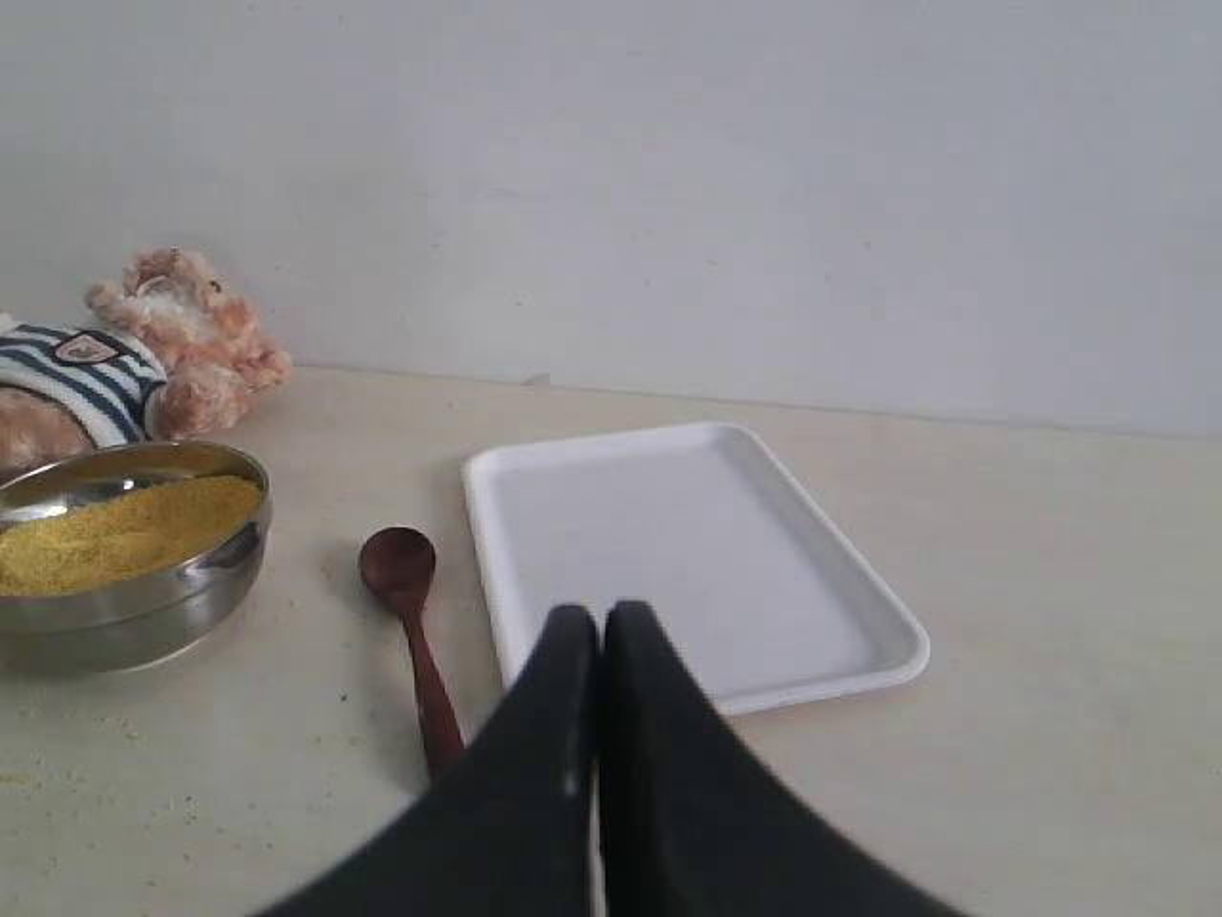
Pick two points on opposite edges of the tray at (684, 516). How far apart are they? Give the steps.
True span ≈ 20.1 cm
Edges: (487, 596), (857, 551)
Apparent span = sqrt((857 - 487)^2 + (596 - 551)^2) = 373 px
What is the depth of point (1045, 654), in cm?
45.3
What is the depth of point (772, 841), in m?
0.069
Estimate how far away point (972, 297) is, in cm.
63.6
